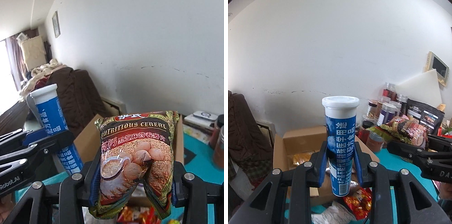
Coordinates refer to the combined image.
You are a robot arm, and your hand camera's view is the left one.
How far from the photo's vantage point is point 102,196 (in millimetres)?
72

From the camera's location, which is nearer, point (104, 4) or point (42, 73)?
point (104, 4)

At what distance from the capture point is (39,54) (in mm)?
2376

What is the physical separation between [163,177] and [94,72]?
1164 millimetres

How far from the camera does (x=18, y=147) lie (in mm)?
146

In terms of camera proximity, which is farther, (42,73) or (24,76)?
(24,76)

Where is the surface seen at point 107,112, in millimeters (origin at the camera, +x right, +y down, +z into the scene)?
(-33, 6, 951)

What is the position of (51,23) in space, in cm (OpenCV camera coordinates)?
(-104.5, -141.0, 178.4)

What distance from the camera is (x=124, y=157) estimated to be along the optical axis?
7.1cm

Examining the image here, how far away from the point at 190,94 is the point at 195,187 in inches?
20.84

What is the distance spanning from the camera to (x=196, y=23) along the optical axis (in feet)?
1.110

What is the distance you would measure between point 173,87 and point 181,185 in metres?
0.564

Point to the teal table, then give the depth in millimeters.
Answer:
(199, 168), 298 millimeters

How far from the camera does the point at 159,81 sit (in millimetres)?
613

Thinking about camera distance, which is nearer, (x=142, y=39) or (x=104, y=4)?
(x=142, y=39)

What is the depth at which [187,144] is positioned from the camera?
391 millimetres

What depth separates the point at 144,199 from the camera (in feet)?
0.699

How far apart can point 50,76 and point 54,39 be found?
153.9 cm

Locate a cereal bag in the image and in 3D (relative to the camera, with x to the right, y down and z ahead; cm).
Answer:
[136,153], at (1.2, 2.1, 6.9)
